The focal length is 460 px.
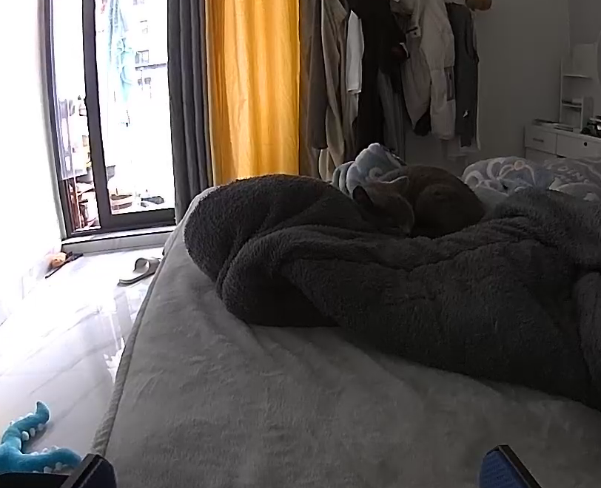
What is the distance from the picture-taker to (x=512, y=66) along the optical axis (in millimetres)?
2275

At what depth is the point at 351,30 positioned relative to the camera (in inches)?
71.62

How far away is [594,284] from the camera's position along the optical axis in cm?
43.1

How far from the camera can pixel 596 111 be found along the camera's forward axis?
2.088 m

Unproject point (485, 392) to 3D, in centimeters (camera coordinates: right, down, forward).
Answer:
(19.3, 14.8, 42.5)

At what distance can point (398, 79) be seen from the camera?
81.09 inches

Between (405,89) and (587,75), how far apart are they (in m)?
1.139

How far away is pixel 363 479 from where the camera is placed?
30.5 cm

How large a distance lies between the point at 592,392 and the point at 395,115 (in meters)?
1.845

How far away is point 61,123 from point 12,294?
106.0 centimetres

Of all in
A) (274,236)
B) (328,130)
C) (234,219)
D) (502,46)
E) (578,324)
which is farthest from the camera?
(502,46)

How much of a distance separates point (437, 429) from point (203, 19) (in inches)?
80.01

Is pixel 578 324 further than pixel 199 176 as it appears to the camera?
No

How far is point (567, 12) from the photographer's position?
218.6cm

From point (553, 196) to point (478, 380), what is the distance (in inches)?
12.06

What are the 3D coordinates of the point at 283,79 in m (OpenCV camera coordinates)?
(-0.081, -0.795, 2.085)

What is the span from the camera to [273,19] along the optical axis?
1.988 m

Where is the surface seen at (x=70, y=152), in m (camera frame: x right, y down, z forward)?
(-1.293, -0.566, 2.334)

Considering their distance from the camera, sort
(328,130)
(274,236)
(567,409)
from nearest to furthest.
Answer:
(567,409) → (274,236) → (328,130)

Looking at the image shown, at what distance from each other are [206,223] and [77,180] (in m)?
2.155

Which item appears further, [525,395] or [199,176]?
[199,176]

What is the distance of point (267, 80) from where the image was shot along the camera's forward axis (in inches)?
81.92

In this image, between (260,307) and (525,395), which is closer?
(525,395)
